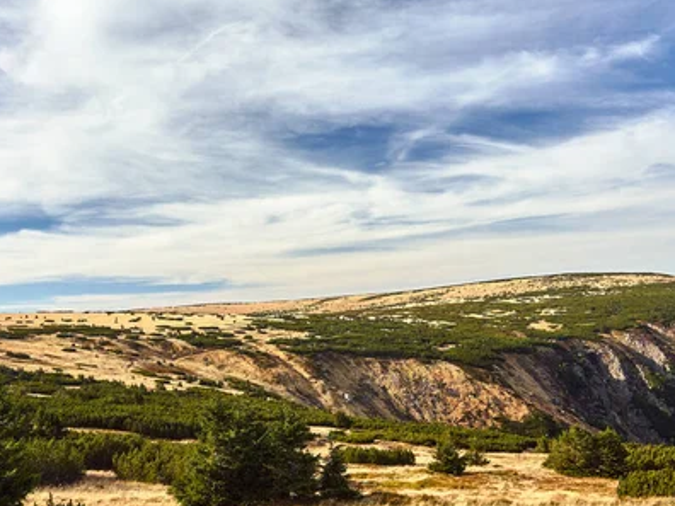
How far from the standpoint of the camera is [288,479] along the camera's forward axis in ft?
73.3

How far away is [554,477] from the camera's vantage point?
95.0ft

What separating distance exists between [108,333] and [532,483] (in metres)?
62.6

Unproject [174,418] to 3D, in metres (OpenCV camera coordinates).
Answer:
(-11.05, 11.26, 37.10)

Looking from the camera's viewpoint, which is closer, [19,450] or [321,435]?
[19,450]

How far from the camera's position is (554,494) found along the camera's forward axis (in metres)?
23.6

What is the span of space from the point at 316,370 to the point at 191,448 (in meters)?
39.5

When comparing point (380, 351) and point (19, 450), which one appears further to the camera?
point (380, 351)

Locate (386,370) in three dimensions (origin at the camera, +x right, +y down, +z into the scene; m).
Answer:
(5.59, 14.17, 68.10)

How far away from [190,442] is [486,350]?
49139 millimetres

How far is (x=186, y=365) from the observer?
63.7m

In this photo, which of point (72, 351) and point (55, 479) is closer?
point (55, 479)

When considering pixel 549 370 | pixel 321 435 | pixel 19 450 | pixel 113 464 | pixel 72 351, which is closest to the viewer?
pixel 19 450

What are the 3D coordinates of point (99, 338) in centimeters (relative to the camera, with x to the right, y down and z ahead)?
(-3118, 1129, 7092)

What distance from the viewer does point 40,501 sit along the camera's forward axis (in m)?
20.0

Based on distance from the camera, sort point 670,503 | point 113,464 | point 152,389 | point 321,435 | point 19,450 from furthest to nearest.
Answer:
1. point 152,389
2. point 321,435
3. point 113,464
4. point 670,503
5. point 19,450

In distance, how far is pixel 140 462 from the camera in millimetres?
27326

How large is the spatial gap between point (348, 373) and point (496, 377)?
1702 cm

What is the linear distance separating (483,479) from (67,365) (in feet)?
149

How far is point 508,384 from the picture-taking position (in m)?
67.1

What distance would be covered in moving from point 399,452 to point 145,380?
30.1 meters

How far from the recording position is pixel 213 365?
64732 mm

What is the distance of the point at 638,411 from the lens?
247 ft
